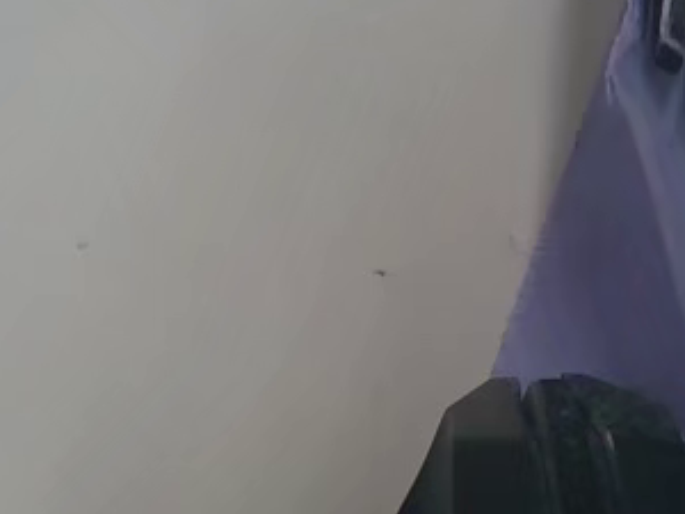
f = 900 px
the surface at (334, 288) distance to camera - 12.4 centimetres
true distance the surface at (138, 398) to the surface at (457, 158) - 5.5 centimetres
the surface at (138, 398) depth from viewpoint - 12.3 centimetres
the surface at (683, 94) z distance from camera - 10.7 centimetres
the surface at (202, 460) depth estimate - 11.5 centimetres
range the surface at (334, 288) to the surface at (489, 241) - 2.2 centimetres
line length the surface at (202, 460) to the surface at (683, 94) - 7.5 centimetres
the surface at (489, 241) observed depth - 11.8 centimetres
